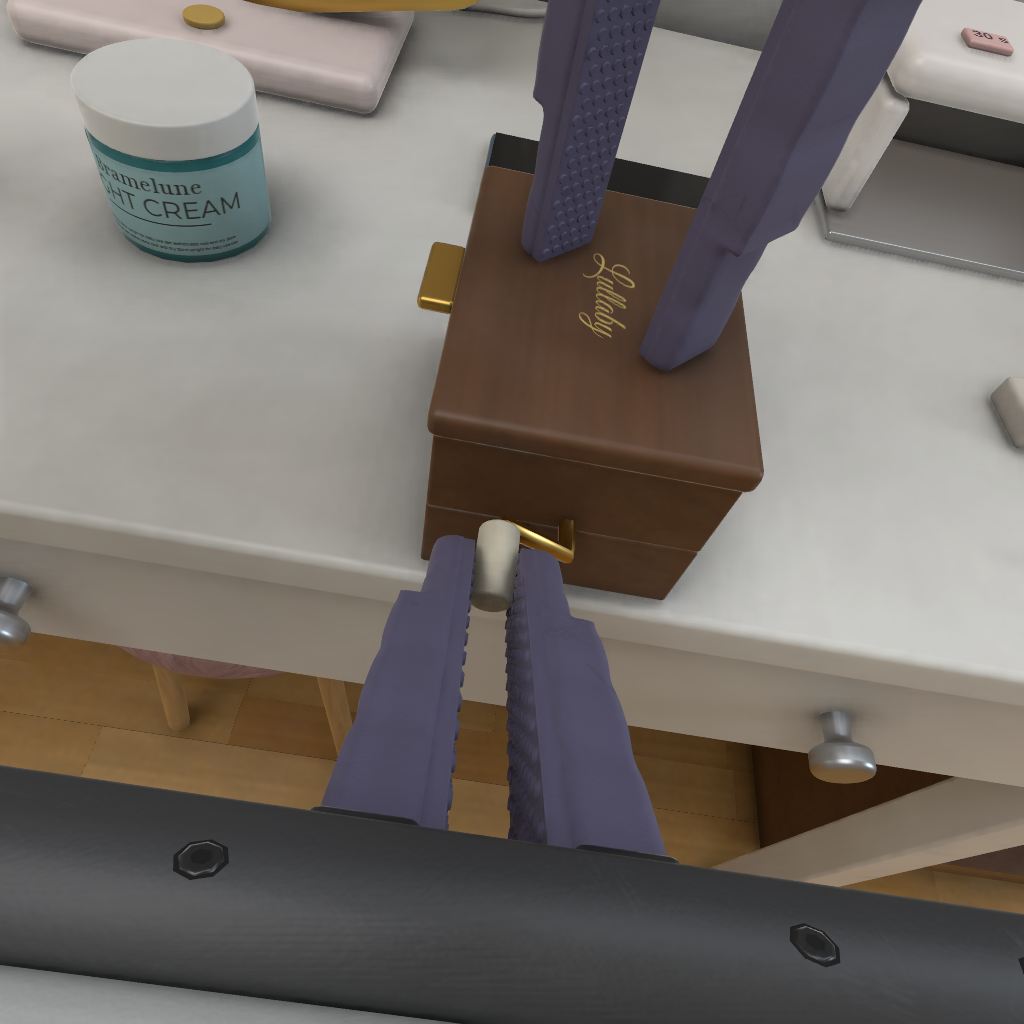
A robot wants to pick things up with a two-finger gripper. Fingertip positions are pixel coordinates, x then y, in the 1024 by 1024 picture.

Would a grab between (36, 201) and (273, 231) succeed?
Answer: No

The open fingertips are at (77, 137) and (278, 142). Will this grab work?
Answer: Yes

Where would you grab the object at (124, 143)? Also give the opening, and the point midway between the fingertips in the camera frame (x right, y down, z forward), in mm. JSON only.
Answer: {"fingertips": [[65, 159], [288, 148]], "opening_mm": 90, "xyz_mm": [-143, -155, 310]}

